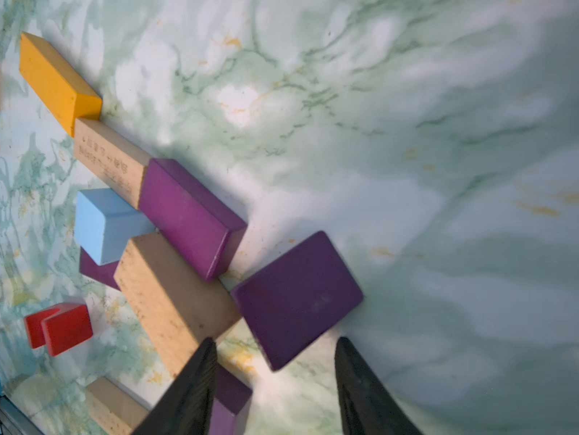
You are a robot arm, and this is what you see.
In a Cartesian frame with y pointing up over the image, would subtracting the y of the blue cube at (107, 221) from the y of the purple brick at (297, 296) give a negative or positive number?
negative
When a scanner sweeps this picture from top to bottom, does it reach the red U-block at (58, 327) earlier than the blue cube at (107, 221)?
no
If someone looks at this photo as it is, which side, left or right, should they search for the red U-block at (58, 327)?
left
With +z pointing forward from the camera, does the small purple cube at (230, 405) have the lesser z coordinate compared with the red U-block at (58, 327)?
yes
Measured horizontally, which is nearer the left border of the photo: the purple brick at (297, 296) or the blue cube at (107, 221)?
the blue cube
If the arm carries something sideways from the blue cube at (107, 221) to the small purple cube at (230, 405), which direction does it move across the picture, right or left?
right
